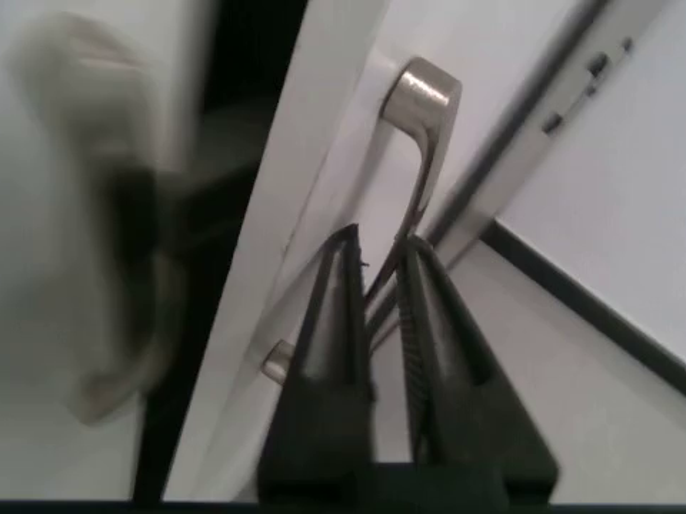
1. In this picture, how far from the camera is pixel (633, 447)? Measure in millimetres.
Somewhere near 1014 mm.
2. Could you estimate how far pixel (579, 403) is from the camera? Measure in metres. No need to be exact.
1.06 m, roughly.
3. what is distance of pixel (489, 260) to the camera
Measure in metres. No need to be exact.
It's about 1.26 m away.
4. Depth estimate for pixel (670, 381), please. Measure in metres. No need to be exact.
That's 1.09 m.
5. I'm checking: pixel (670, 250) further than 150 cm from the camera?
No.
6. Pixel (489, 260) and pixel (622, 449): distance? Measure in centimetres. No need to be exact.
Roughly 53 cm.
